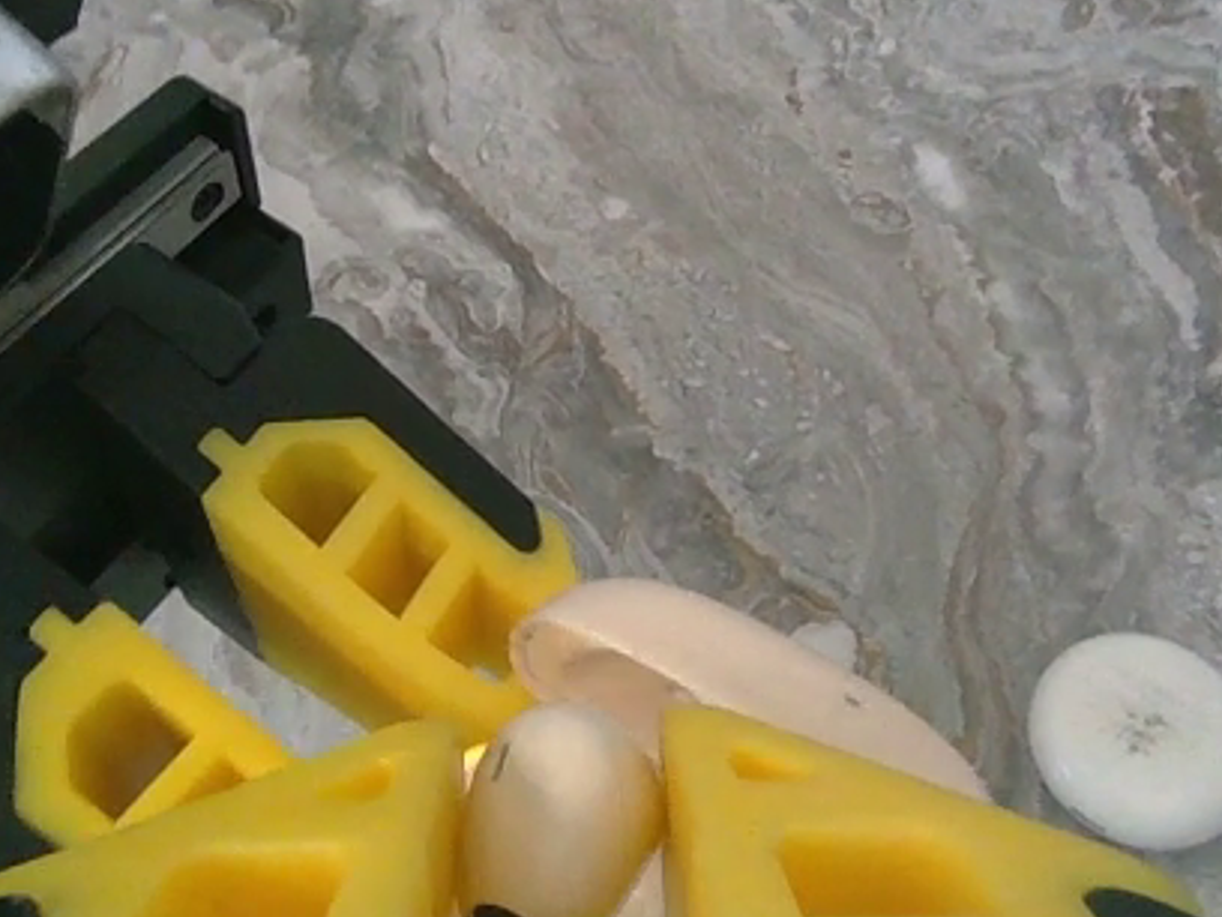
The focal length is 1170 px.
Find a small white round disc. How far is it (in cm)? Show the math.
Pixel: (1142, 738)
Edge pixels: (1074, 812), (1214, 673)
Size in pixels = √((1214 − 1074)² + (812 − 673)²) = 197 px
True size ≈ 4.7 cm
Depth = focal length × true size ÷ size in pixels = 1170 × 4.7 ÷ 197 = 27.9 cm
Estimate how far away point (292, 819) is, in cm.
7.3
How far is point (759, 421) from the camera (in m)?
0.363
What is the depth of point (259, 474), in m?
0.131
